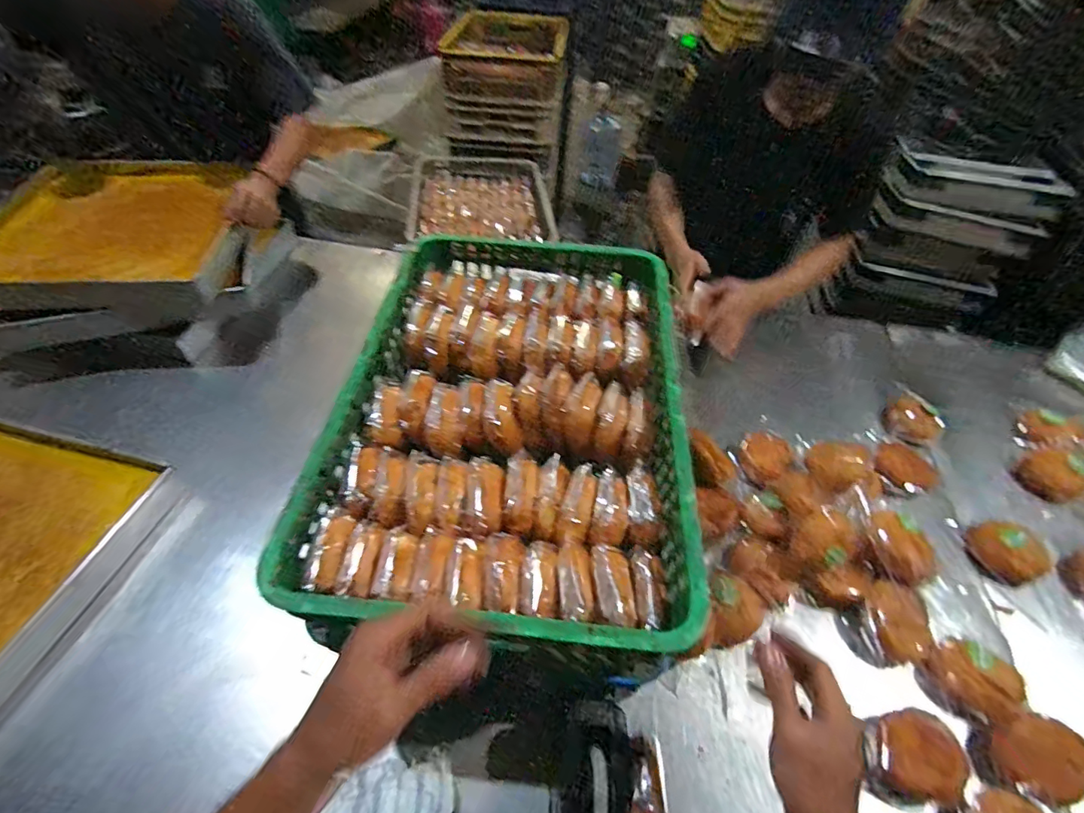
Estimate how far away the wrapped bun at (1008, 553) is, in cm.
77.0
